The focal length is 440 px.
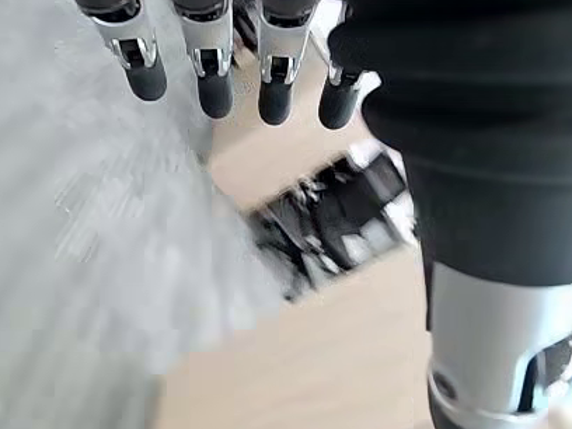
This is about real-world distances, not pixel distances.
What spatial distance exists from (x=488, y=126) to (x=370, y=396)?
2.637 ft

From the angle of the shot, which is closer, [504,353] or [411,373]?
[504,353]

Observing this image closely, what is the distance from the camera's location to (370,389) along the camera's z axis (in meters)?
0.785

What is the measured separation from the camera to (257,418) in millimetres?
864

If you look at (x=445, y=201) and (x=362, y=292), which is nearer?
(x=445, y=201)

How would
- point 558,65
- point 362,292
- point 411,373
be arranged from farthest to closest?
point 362,292 > point 411,373 > point 558,65

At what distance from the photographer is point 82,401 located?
0.922 meters

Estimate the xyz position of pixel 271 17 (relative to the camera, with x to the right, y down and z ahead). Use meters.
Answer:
(-0.005, -0.060, 0.136)

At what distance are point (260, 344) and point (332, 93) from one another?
3.022 ft

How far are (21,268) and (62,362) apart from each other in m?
0.234

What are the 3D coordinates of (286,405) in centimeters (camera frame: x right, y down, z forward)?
(0.0, 37.0, 85.0)

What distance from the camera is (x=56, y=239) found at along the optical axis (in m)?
1.112

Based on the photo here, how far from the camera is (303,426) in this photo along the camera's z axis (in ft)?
2.629

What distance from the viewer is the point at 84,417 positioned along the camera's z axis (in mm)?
910

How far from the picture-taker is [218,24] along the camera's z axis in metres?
0.142

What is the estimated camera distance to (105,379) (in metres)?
1.015

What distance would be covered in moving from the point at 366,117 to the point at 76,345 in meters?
1.095

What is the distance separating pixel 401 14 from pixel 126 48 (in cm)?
11.8

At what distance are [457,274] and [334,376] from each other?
2.769 feet

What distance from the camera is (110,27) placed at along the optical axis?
0.130m

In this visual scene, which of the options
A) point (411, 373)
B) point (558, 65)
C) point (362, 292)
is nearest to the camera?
point (558, 65)

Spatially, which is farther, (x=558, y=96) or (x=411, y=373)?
(x=411, y=373)

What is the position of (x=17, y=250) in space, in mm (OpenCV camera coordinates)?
(-624, 83, 974)
